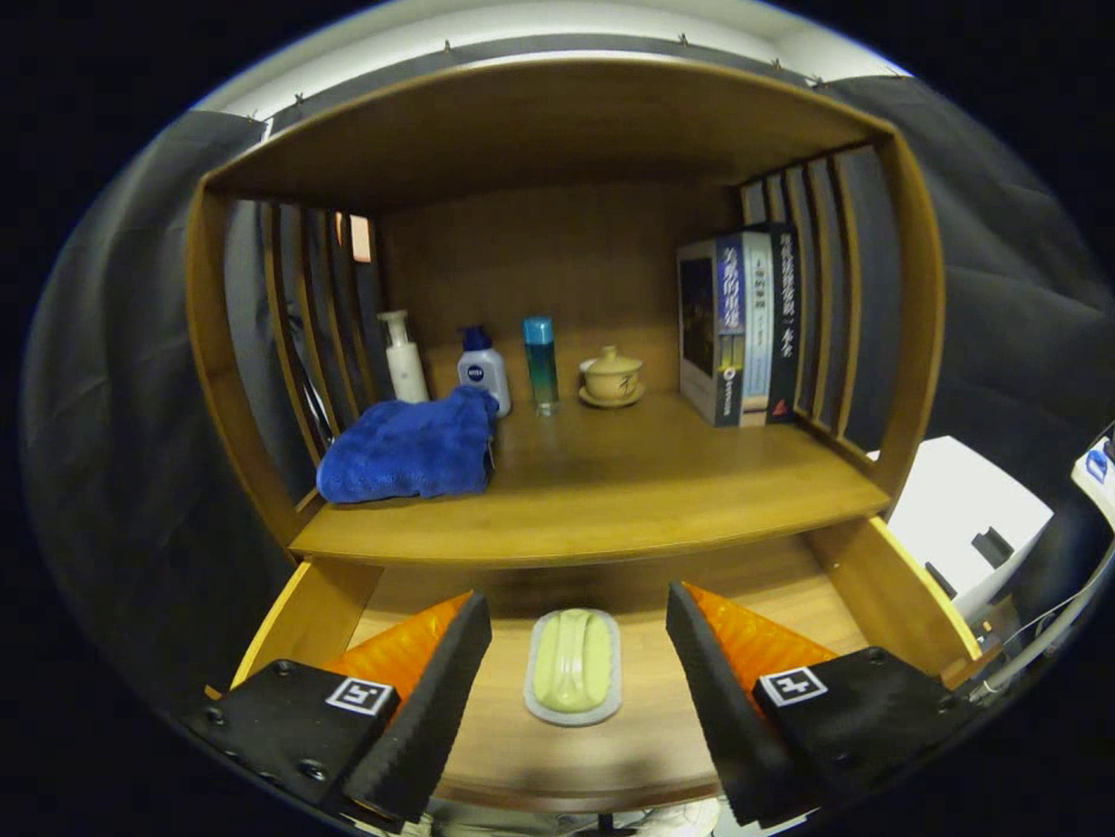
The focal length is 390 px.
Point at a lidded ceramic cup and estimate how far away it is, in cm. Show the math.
Pixel: (612, 378)
Edges: (579, 377), (640, 377)
Apparent size = 640 − 579 = 61 px
Physical size ≈ 8.0 cm
Depth = focal length × physical size ÷ apparent size = 390 × 8.0 ÷ 61 = 51.1 cm
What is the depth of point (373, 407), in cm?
40.9
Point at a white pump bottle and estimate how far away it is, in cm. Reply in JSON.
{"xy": [403, 357], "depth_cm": 46.3}
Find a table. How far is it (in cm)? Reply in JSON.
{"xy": [638, 497], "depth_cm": 32.0}
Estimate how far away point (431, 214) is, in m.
0.435
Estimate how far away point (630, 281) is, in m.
0.505
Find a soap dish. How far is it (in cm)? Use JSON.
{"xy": [574, 666], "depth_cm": 23.8}
